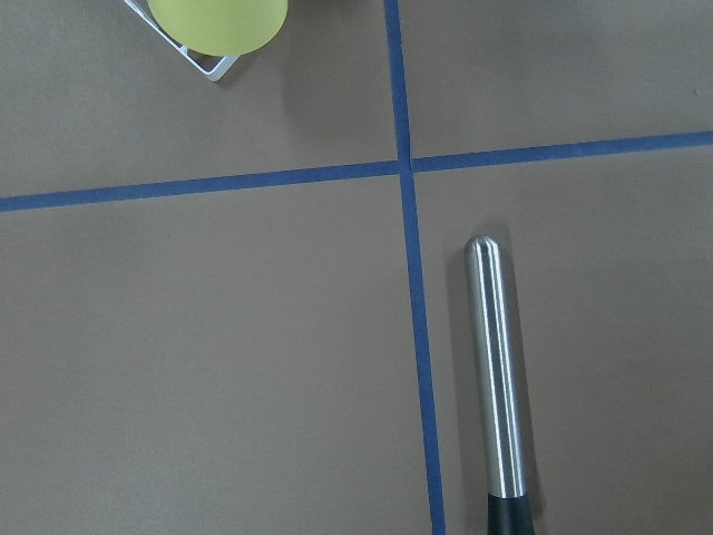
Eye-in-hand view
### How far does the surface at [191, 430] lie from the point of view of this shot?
36.9 cm

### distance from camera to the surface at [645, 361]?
36.1 cm

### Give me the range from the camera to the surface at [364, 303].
36.6 cm

